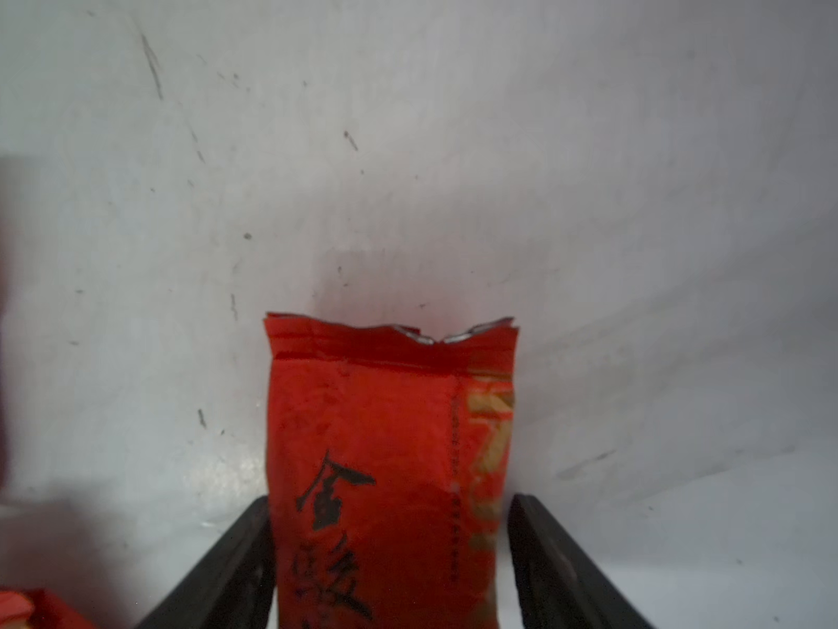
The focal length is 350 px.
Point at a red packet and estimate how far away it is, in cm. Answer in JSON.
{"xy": [407, 470], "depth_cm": 7.4}
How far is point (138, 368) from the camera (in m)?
0.10
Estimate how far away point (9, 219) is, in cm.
9.3
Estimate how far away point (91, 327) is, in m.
0.10
